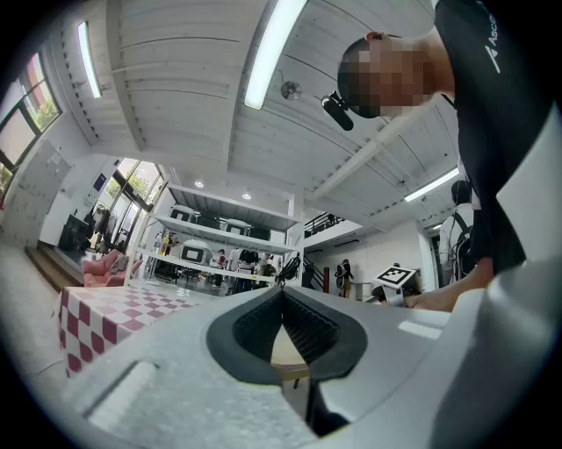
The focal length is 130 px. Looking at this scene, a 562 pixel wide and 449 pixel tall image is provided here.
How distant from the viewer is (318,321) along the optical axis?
65 mm

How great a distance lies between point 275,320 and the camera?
92 mm

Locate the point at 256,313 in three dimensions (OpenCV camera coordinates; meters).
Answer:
(-0.015, 0.056, 0.071)

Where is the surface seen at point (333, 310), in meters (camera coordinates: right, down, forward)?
(0.029, 0.050, 0.064)

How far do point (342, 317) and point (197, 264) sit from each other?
1.191 m

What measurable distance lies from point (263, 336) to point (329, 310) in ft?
0.166

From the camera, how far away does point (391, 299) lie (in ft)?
0.507

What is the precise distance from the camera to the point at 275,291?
0.096m

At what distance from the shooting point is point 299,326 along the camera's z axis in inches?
3.21

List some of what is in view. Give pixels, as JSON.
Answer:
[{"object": "table", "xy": [96, 316]}, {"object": "container", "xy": [290, 351]}]

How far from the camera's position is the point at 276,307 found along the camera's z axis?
9.3 centimetres

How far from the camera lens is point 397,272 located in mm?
209

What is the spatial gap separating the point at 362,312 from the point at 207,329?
0.259 ft

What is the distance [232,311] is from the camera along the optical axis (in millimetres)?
62

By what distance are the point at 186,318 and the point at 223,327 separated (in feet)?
0.068
